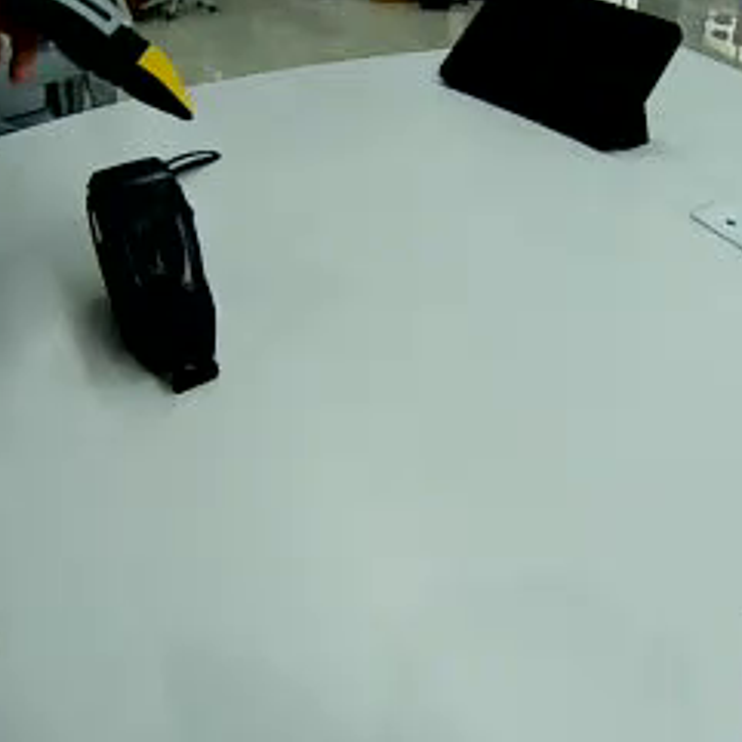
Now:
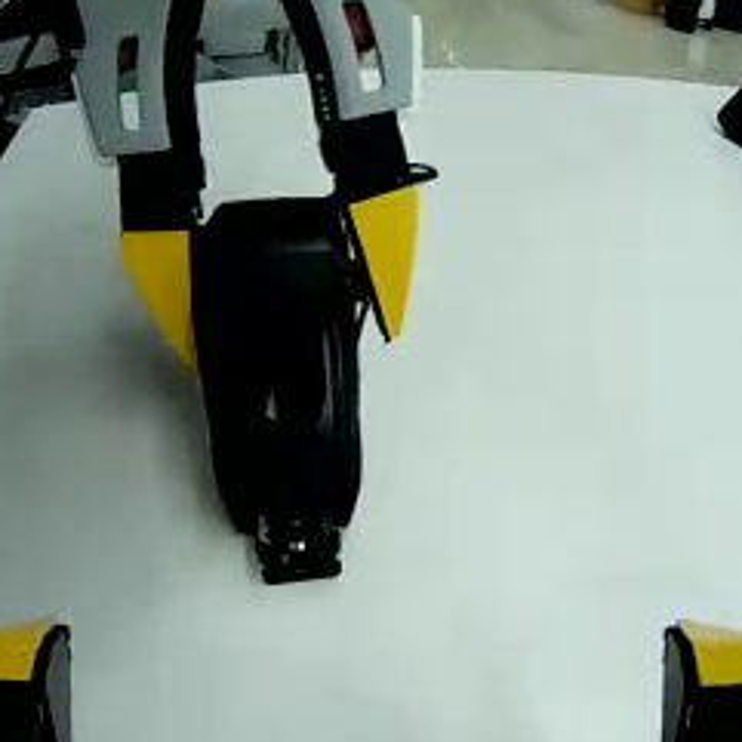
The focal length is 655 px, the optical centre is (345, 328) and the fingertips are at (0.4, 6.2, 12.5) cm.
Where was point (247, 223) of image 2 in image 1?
[113, 176]
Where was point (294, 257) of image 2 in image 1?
[146, 182]
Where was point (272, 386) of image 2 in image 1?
[158, 250]
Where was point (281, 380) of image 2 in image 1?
[163, 247]
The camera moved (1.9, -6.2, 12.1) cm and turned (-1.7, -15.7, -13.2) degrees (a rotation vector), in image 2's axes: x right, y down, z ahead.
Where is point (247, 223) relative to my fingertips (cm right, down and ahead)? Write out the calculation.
Same point in image 1: (113, 176)
Lens distortion: too large to triangulate
Estimated depth ≈ 18.4 cm
Right of the camera = (x - centre x) · depth / focal length = (247 - 345) · 18.4 / 655 = -2.8 cm
Down from the camera = (y - centre y) · depth / focal length = (223 - 328) · 18.4 / 655 = -2.9 cm
Offset = (right, down, depth) - fingertips = (-2.8, -2.9, 18.4) - (0.4, 6.2, 12.5) = (-3.2, -9.1, 5.9) cm
If I closed now, would that point be between the fingertips? no
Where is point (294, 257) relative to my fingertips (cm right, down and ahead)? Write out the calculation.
Same point in image 1: (146, 182)
Lens distortion: too large to triangulate
Estimated depth ≈ 17.1 cm
Right of the camera = (x - centre x) · depth / focal length = (294 - 345) · 17.1 / 655 = -1.3 cm
Down from the camera = (y - centre y) · depth / focal length = (257 - 328) · 17.1 / 655 = -1.9 cm
Offset = (right, down, depth) - fingertips = (-1.3, -1.9, 17.1) - (0.4, 6.2, 12.5) = (-1.7, -8.1, 4.6) cm
If I closed now, would that point be between the fingertips? no
